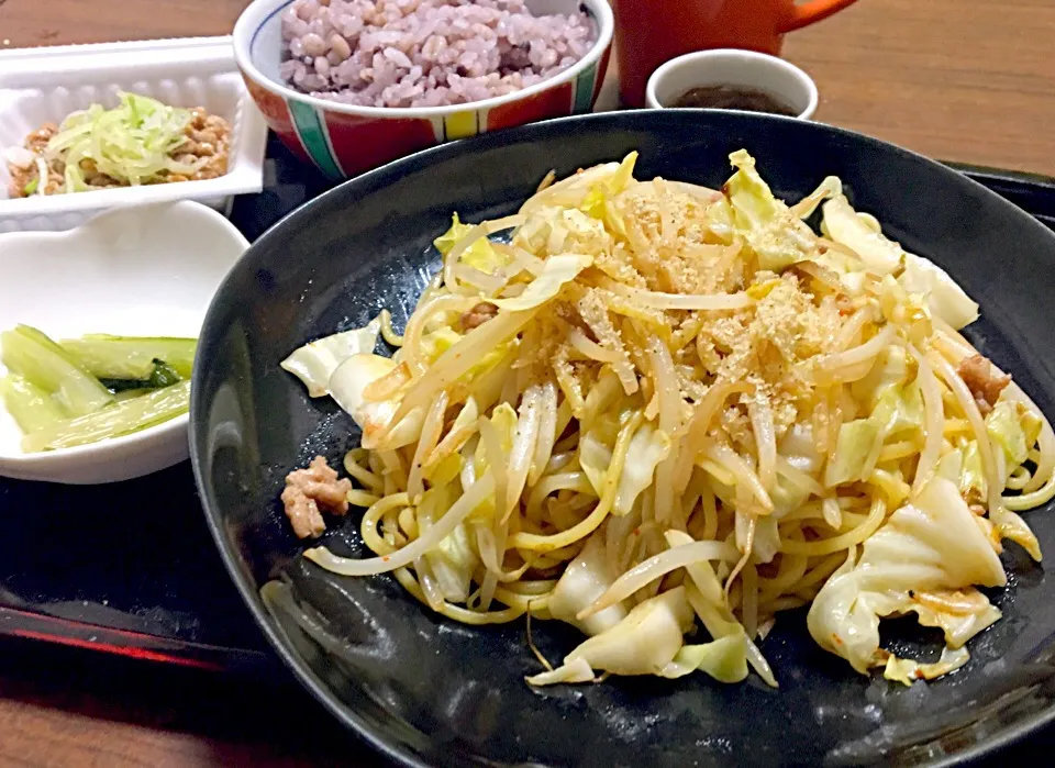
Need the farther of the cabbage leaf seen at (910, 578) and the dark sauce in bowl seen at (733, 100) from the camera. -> dark sauce in bowl
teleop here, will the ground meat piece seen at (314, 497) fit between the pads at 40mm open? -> Yes.
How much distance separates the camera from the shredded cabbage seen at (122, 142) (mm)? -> 432
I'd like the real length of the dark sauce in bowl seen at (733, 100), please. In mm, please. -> 43
